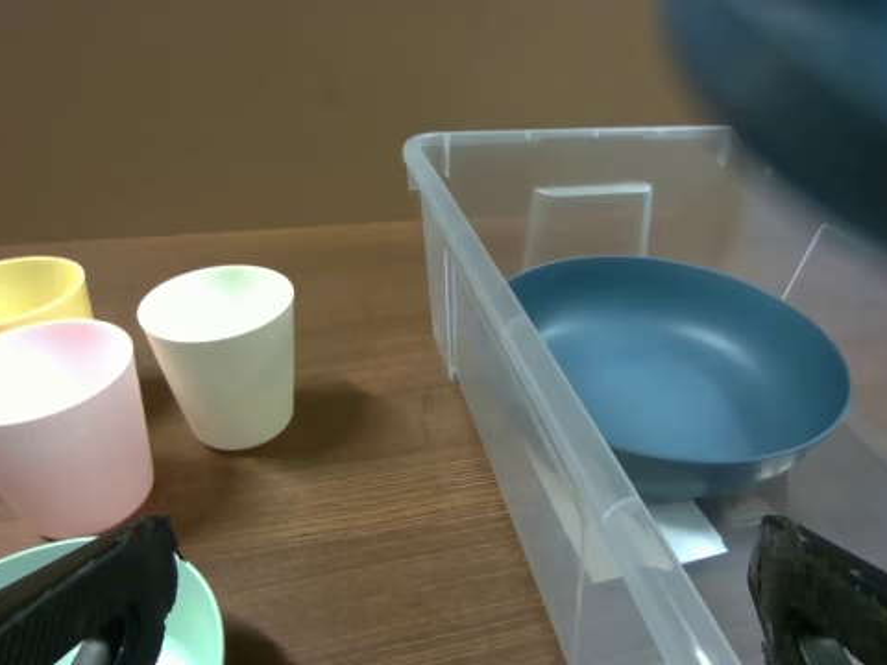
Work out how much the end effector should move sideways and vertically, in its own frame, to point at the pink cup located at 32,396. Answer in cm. To line the gripper up with the pink cup located at 32,396 in its own frame, it should move 20.6 centimeters to the left and 7.9 centimeters down.
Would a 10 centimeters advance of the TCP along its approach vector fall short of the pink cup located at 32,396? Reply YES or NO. YES
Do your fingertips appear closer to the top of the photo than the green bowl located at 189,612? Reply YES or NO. YES.
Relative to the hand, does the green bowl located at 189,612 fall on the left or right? To line up with the green bowl located at 189,612, the gripper must shift left.
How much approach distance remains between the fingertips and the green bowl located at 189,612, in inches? Ignoring sideways offset, the green bowl located at 189,612 is ahead of the fingertips along the gripper's pointing direction by 3.2 inches.
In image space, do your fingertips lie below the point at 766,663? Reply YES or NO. NO.
